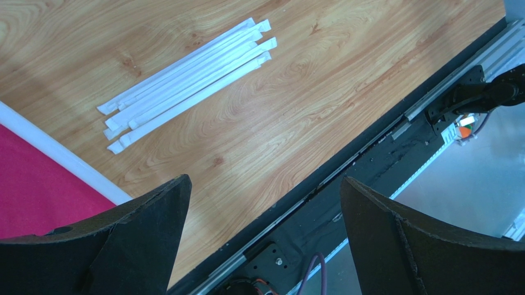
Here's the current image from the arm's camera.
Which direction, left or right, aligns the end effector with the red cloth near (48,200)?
Left.
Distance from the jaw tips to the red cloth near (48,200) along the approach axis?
Roughly 3.8 cm.
